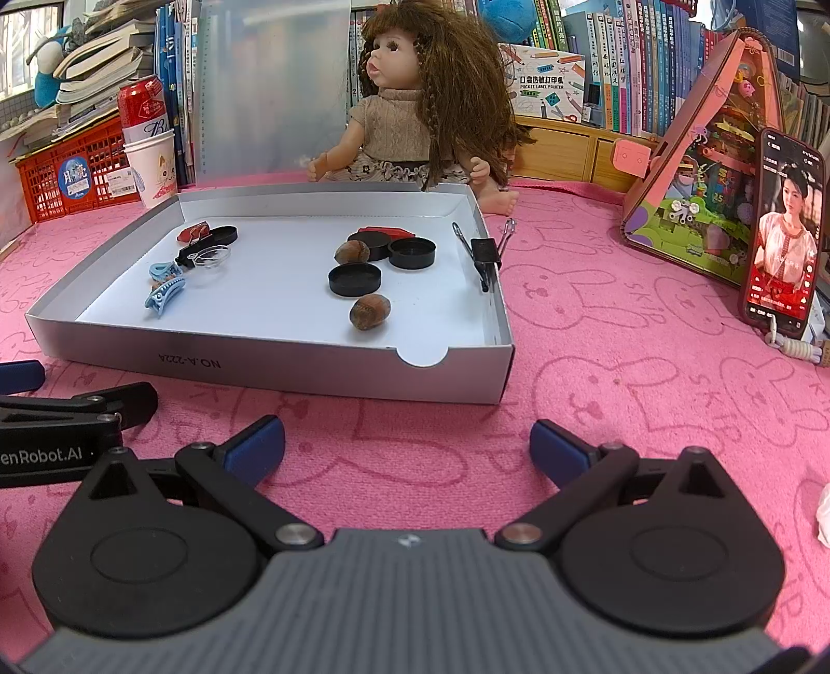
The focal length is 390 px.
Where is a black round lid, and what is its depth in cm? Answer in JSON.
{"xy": [356, 279], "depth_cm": 24.0}
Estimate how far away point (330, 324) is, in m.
0.22
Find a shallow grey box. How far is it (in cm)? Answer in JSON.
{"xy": [258, 321], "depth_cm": 21.8}
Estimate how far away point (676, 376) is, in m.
0.19
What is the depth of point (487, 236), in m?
0.24
